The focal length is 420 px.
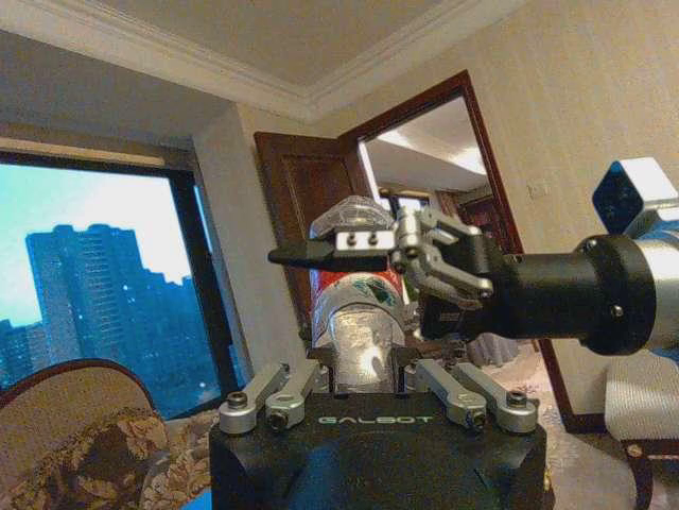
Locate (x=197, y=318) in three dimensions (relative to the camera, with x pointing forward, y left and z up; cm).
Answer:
(261.1, 88.6, -36.6)

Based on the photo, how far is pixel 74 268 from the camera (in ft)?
7.111

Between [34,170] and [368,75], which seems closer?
[34,170]

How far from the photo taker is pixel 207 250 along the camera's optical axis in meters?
2.733

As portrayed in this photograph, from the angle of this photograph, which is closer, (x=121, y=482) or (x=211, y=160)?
(x=121, y=482)

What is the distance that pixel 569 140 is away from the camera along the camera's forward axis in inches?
79.10

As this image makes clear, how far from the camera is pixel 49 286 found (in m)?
2.053

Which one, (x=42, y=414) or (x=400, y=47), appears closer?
(x=42, y=414)

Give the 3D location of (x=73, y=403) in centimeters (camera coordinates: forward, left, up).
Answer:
(141.2, 90.3, -48.8)

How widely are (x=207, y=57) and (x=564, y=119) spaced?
1836 millimetres

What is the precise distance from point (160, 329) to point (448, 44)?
229.6 centimetres

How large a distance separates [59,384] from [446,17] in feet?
8.171

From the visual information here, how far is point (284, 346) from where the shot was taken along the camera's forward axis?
227.9cm

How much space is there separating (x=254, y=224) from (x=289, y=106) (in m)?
0.861

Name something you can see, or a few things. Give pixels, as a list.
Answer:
- open wooden door (318,213)
- bottle (361,318)

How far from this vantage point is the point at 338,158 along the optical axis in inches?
102.47

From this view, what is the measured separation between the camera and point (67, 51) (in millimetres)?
1647

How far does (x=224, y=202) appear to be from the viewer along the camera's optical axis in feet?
8.080
